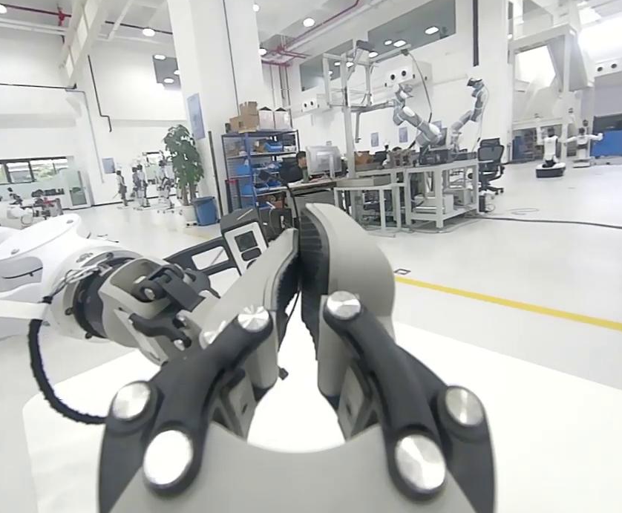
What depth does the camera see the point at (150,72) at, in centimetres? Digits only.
670.6
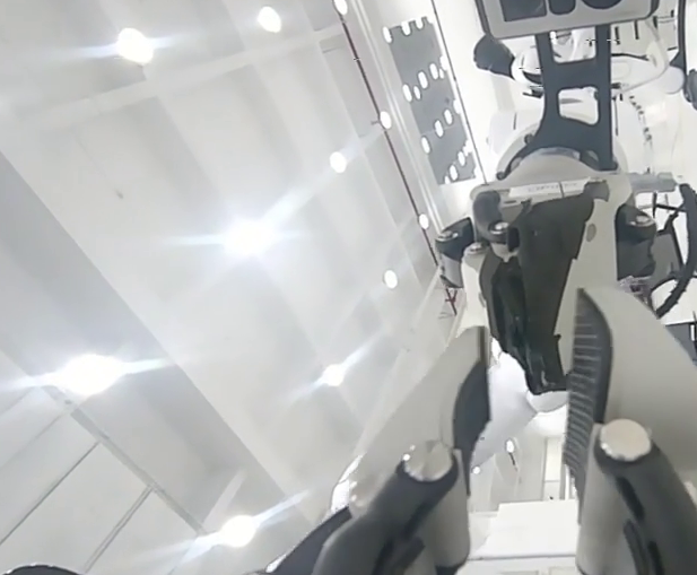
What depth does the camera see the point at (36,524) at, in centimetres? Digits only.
432.3
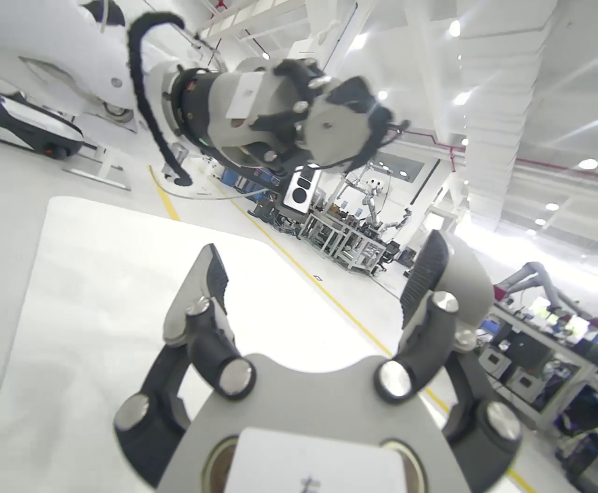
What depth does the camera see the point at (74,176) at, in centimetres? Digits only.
194.2
